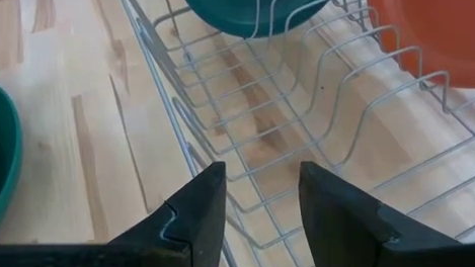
The silver rack @ (326,132), relative to the gripper: left side or right side?
right
Estimate how much forward motion is left before the fingertips come level with the silver rack @ (326,132). Report lengths in centimetres.
17.4
